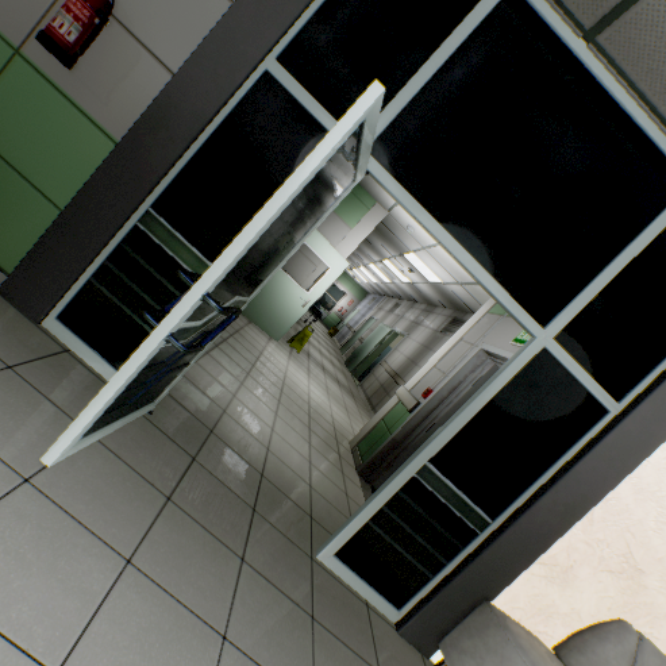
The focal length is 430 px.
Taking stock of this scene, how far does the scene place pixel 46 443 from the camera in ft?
5.91

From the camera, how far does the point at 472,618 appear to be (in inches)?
108

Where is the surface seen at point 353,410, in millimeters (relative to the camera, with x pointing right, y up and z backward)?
(403, -1609, -8923)

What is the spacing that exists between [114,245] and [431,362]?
14.7 ft

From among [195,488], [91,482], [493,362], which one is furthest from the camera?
[493,362]

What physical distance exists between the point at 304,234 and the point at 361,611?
237cm

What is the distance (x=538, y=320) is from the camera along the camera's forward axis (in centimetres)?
274

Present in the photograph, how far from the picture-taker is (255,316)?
7.99 metres

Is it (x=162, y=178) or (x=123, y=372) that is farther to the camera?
(x=162, y=178)

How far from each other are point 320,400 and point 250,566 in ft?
16.2

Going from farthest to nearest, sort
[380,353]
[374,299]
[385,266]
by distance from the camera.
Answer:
[374,299]
[380,353]
[385,266]

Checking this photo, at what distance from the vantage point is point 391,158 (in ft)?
8.43

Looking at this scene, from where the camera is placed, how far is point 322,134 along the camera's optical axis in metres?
2.53

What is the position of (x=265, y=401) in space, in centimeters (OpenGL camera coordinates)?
(-75, -77, -473)

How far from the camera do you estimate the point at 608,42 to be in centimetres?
242

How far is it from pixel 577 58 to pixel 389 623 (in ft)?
11.9

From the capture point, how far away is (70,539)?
59.9 inches

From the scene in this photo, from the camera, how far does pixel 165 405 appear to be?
2.90 meters

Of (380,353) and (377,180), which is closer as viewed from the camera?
(377,180)

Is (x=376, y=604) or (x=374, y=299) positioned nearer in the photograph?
(x=376, y=604)

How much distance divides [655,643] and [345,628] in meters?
2.23

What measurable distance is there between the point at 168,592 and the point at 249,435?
6.37 feet

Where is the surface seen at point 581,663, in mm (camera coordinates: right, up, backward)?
(1557, -2085, -2734)
